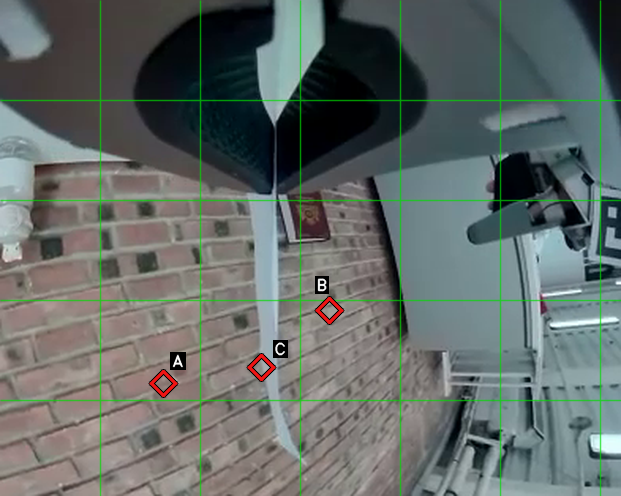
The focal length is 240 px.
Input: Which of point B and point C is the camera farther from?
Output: As for point B and point C, the farther away is point B.
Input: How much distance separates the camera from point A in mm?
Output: Along the camera's viewing axis, point A is 352 mm out.
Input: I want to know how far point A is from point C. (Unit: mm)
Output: Measured in 3D, the distance from point A to point C is 240 mm.
